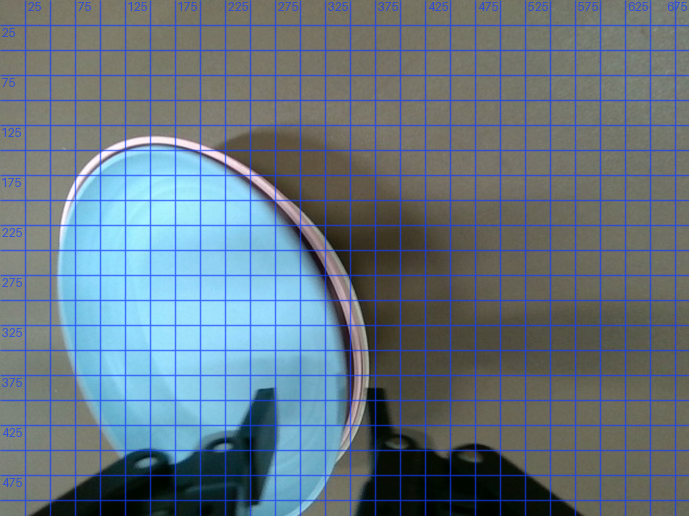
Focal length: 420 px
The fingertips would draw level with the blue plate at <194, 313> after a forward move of 69 mm.
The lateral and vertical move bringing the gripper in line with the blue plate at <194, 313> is 73 mm to the left and 22 mm up.
